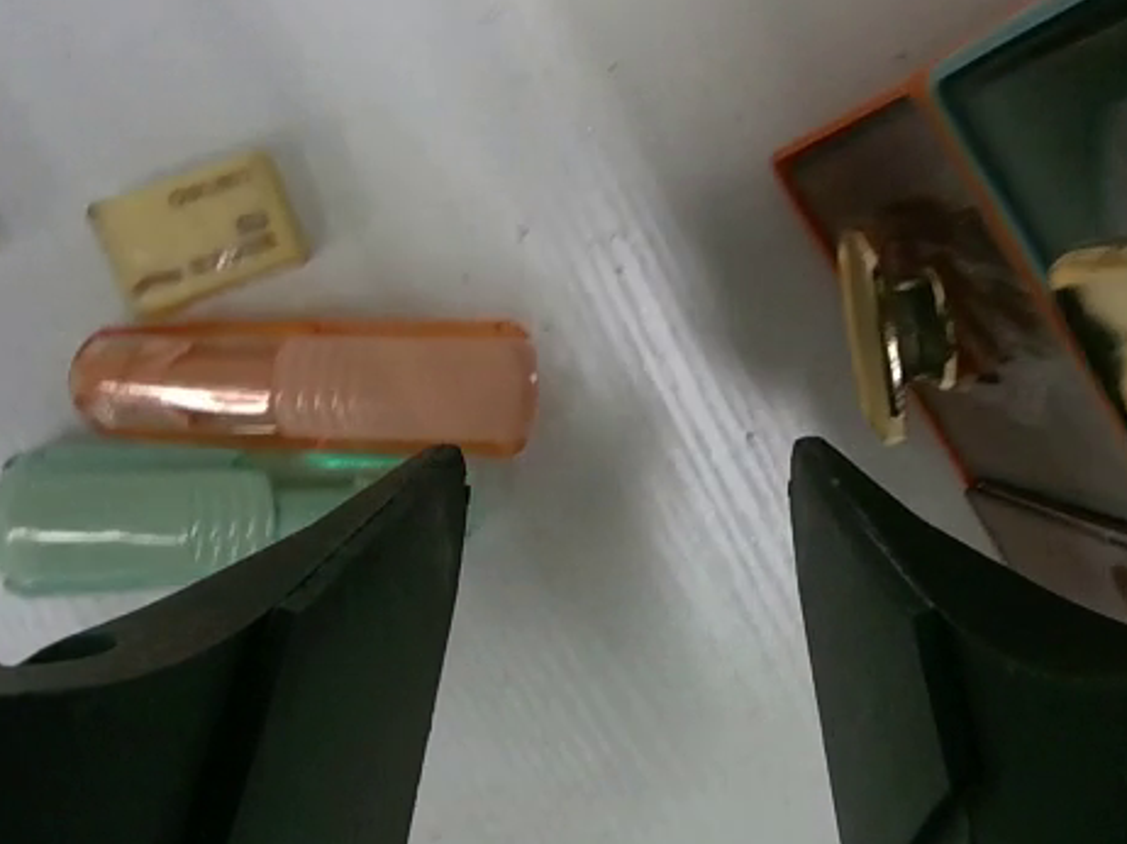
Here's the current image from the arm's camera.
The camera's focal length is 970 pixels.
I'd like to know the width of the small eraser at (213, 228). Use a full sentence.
The width across the small eraser at (213, 228) works out to 22 mm.
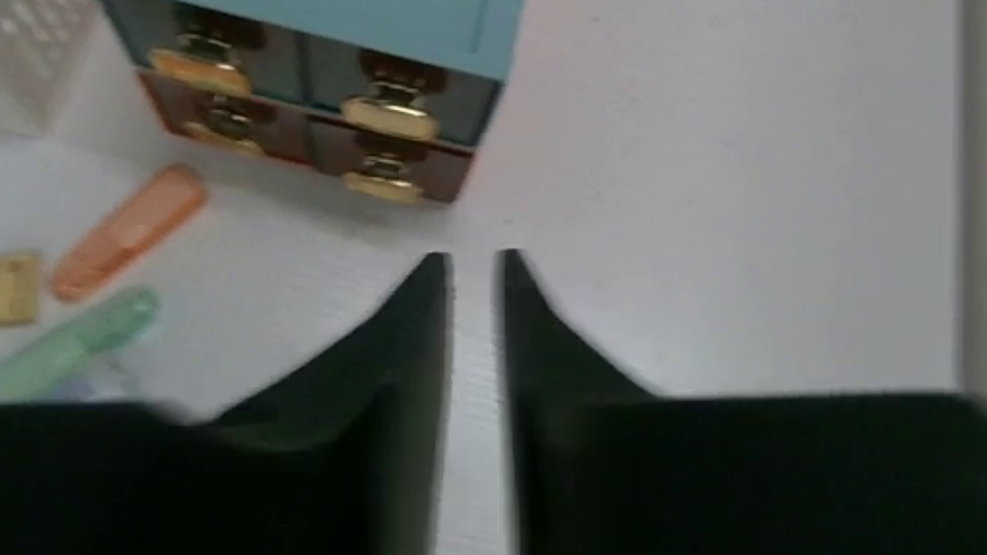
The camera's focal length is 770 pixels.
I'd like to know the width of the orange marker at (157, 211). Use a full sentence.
The width across the orange marker at (157, 211) works out to 25 mm.
